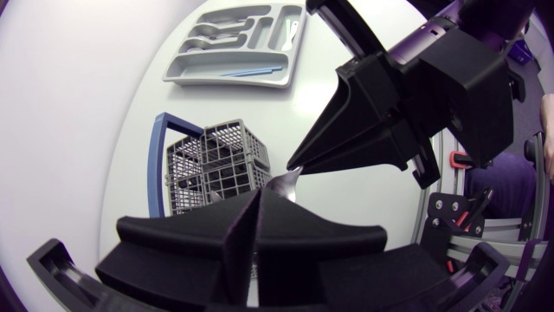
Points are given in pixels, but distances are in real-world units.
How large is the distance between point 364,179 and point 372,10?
0.47 m

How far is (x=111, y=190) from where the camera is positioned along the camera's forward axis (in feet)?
1.65

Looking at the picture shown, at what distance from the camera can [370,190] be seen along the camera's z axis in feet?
0.98

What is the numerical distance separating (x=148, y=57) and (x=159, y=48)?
0.236ft

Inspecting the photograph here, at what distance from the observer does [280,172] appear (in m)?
0.36

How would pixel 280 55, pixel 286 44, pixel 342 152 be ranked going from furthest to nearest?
pixel 286 44, pixel 280 55, pixel 342 152

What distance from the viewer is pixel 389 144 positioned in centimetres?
10.0

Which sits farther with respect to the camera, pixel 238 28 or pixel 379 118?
pixel 238 28

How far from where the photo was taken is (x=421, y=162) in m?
0.12

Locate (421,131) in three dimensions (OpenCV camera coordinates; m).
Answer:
(0.097, -0.006, 0.097)

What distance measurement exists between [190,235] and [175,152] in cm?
28.6

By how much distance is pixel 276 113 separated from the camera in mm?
396

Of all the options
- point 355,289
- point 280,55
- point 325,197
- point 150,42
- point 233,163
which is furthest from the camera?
point 150,42

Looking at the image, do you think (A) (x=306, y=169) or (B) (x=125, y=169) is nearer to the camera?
(A) (x=306, y=169)

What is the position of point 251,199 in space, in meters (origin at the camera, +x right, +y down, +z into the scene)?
(-0.008, 0.025, 0.082)

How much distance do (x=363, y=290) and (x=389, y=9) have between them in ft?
2.14

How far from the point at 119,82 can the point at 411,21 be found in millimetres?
975

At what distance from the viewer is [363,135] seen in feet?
0.36

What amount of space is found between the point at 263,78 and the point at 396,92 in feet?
1.21

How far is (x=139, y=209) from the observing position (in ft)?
1.43

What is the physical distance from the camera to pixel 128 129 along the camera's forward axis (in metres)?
0.55

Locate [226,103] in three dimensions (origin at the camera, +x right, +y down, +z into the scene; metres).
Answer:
(-0.099, -0.088, 0.443)

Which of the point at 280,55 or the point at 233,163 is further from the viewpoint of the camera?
the point at 280,55
